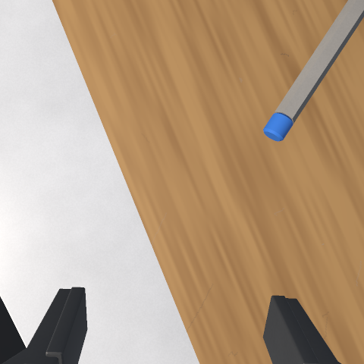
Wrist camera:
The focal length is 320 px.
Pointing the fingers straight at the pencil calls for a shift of 61 mm to the right and 95 mm up.
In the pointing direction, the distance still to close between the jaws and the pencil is 45 mm.
